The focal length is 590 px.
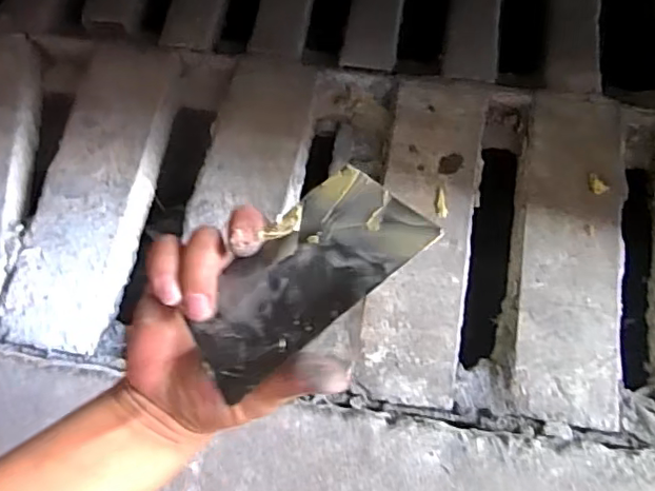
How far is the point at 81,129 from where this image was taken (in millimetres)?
690

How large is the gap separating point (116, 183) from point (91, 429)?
404 mm

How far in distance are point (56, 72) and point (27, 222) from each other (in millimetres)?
212

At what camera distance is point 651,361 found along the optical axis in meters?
0.598

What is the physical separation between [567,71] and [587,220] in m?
0.210

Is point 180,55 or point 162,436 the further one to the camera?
point 180,55

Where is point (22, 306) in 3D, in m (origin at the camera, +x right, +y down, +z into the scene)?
(-0.320, 0.063, 0.619)

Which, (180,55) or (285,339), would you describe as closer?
(285,339)

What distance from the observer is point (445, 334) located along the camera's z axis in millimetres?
591

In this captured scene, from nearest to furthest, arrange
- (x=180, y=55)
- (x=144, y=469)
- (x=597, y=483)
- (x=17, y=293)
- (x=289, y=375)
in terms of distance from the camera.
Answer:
1. (x=289, y=375)
2. (x=144, y=469)
3. (x=597, y=483)
4. (x=17, y=293)
5. (x=180, y=55)

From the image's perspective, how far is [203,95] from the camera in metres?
0.738

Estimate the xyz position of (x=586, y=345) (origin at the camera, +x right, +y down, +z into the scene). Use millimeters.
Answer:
(255, 98, 583)

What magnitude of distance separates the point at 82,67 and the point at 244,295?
0.571 metres

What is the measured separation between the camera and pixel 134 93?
2.319ft

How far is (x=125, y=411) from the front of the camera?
32.0 centimetres

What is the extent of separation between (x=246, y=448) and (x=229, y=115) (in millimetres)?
370

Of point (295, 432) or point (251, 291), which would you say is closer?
point (251, 291)

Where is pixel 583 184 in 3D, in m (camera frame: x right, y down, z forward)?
(0.281, -0.066, 0.648)

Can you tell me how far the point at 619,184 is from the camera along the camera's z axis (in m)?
0.646

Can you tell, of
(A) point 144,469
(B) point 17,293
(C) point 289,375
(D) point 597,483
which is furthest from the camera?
(B) point 17,293

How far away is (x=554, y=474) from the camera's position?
0.512m

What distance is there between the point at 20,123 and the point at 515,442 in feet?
2.087

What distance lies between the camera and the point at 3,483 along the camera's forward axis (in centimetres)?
29.0
